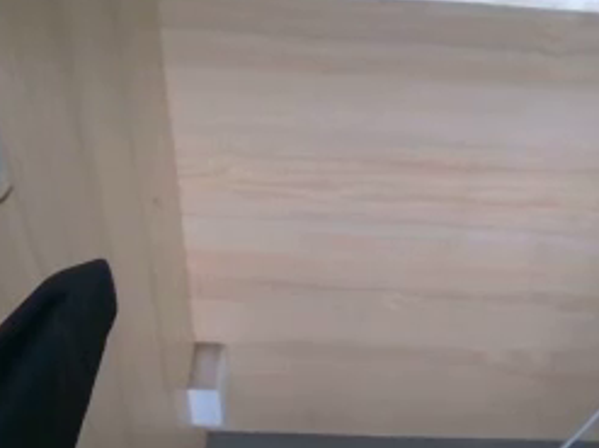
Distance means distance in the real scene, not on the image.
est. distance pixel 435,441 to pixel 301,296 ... 374 millimetres
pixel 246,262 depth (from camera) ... 1030 millimetres
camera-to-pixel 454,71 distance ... 856 millimetres
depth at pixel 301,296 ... 1068 millimetres
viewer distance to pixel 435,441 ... 1249 millimetres
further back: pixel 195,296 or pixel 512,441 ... Pixel 512,441
